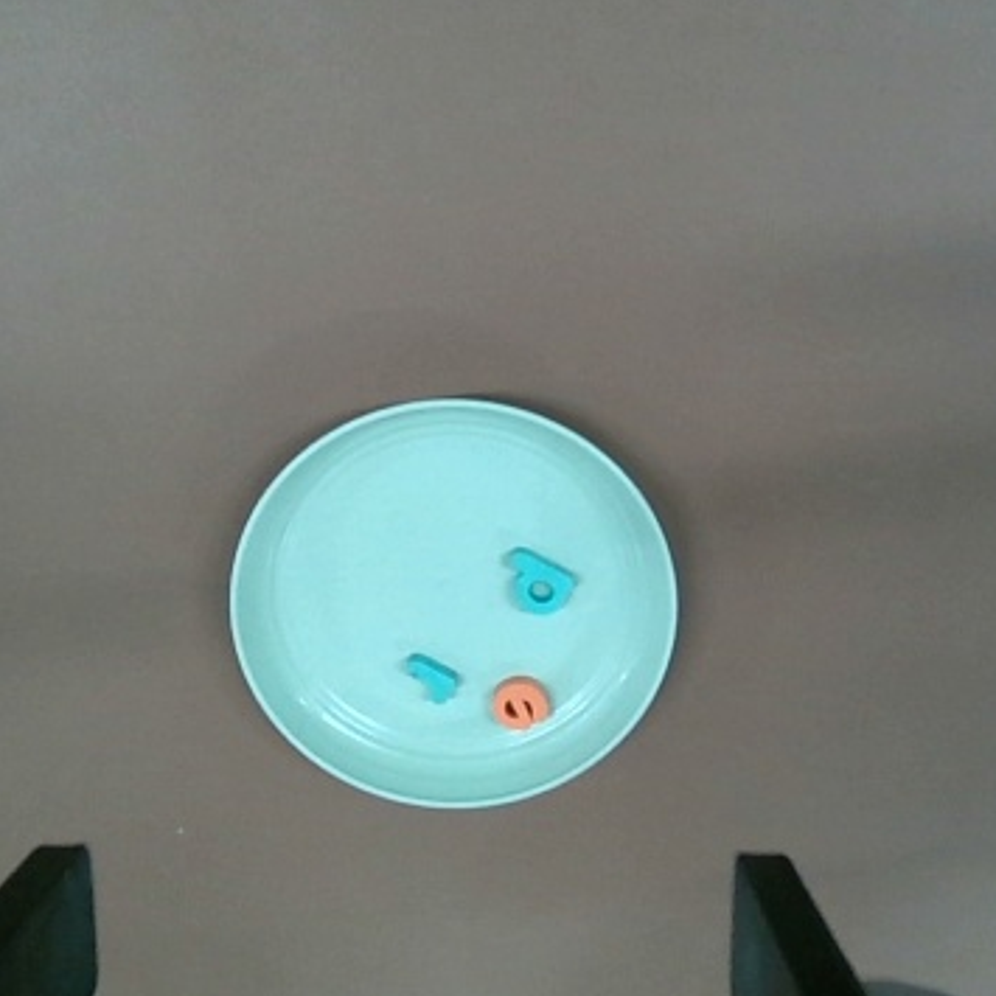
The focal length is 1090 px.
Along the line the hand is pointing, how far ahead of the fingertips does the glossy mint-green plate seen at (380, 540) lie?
Roughly 33.1 cm ahead of the tips.

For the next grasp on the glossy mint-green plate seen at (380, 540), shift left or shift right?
Pretty sure it's left.

